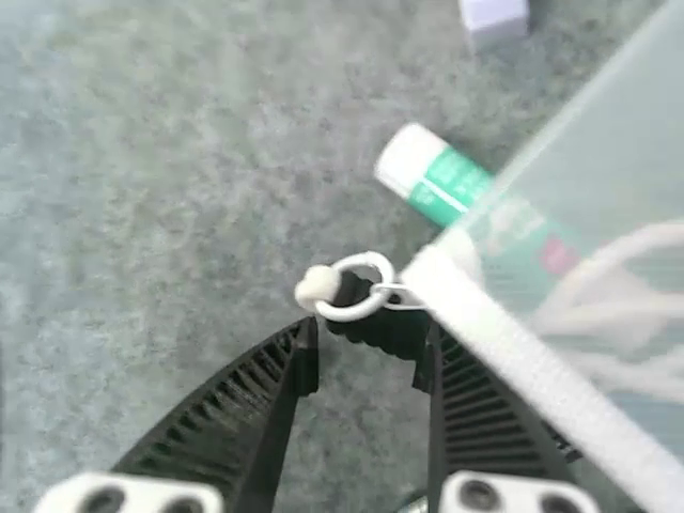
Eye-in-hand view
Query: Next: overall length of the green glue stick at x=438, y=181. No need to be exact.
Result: ~3 centimeters.
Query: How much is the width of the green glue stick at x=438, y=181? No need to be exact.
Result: ~2 centimeters.
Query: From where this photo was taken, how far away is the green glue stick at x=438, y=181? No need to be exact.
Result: ~15 centimeters.
